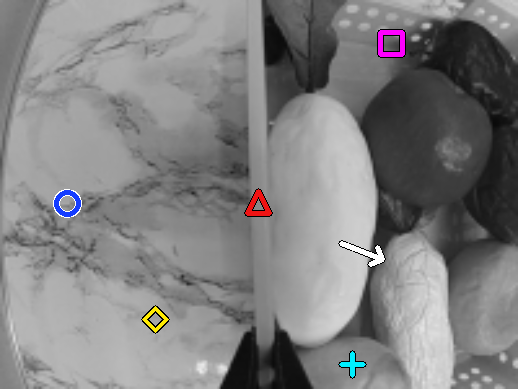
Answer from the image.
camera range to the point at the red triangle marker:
3.5 inches
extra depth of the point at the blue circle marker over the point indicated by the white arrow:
1.1 inches
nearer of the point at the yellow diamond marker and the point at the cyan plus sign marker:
The point at the cyan plus sign marker
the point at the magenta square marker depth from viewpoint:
6.7 inches
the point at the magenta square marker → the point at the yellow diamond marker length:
10.5 inches
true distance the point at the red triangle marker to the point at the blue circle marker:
6.5 inches
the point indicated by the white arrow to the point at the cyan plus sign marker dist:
2.4 inches
